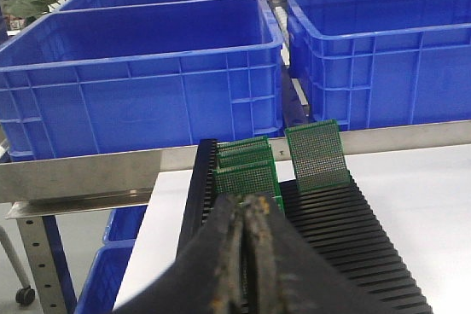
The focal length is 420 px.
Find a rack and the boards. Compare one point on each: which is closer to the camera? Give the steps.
Rack: at (370, 239), depth ≈ 37.8 cm
Boards: at (316, 155), depth ≈ 47.7 cm
Compare the depths: 37.8 < 47.7
Closer: rack
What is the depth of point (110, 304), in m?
1.011
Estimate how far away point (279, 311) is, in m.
0.071
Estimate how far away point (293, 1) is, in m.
0.760
